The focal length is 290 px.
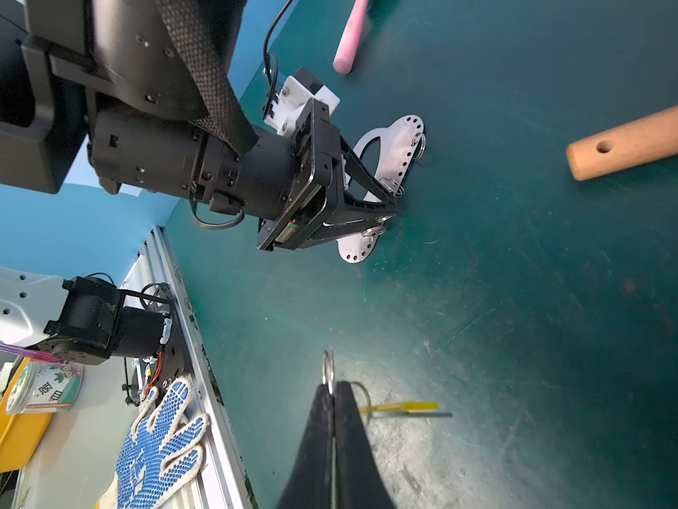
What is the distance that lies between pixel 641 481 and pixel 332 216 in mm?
188

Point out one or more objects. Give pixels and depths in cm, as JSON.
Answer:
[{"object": "tin", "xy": [46, 387], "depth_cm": 54.9}]

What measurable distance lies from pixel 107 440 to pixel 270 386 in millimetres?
363

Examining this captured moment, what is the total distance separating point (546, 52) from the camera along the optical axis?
0.723ft

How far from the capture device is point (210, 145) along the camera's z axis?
0.151 meters

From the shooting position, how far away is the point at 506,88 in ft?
0.760

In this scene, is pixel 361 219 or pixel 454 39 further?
pixel 454 39

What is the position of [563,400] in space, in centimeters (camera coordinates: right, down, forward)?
(11.8, 7.1, 16.0)

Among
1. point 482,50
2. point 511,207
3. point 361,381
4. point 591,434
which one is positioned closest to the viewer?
point 591,434

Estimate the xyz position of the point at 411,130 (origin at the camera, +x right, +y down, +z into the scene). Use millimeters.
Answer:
(71, -114, 275)

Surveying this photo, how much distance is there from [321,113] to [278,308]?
0.204 m

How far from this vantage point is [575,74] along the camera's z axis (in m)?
0.203

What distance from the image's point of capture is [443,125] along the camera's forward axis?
258 millimetres

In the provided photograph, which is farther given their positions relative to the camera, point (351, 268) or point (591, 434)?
point (351, 268)

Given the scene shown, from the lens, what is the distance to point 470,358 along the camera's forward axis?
19.2cm

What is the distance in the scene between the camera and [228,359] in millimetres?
340

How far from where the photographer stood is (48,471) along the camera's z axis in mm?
540

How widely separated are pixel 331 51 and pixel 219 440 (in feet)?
1.641
